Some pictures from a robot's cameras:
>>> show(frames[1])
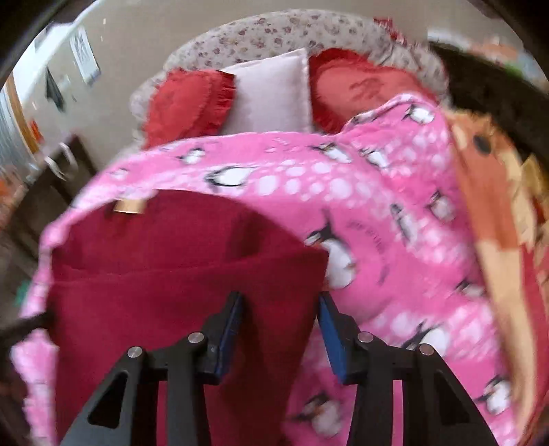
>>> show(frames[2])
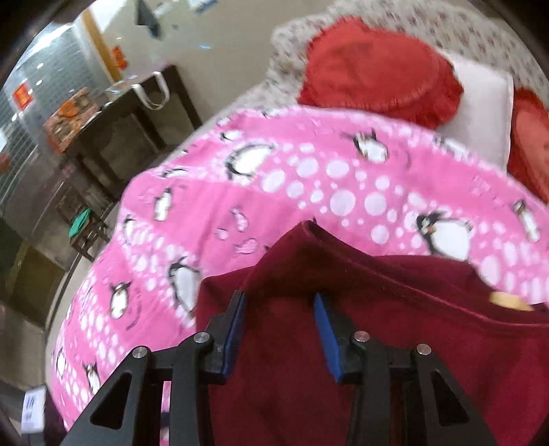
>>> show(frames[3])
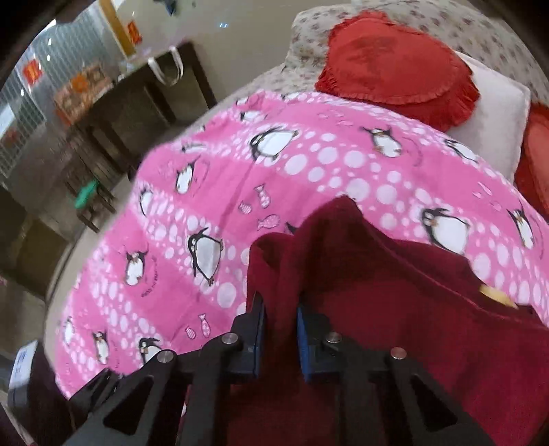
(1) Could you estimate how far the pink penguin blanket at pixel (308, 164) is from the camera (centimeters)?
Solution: 17.9 cm.
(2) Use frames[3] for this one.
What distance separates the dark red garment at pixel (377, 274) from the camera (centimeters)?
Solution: 12.5 cm.
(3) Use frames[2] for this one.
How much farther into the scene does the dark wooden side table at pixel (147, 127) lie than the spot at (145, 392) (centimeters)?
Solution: 156.7 cm.
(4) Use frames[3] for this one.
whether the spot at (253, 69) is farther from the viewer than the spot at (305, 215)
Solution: Yes.
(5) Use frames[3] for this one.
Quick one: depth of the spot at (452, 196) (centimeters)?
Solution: 14.1 cm.
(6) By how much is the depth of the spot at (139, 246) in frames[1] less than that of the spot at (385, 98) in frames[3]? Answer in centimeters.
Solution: 14.1 cm.
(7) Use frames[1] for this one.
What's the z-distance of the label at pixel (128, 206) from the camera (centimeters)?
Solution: 20.8 cm.
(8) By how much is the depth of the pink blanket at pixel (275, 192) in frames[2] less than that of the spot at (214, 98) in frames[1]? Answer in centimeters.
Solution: 29.1 cm.
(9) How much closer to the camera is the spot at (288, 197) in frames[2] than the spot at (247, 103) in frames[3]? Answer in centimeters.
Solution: 23.2 cm.
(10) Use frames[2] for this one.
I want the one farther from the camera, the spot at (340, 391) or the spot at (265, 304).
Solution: The spot at (265, 304).
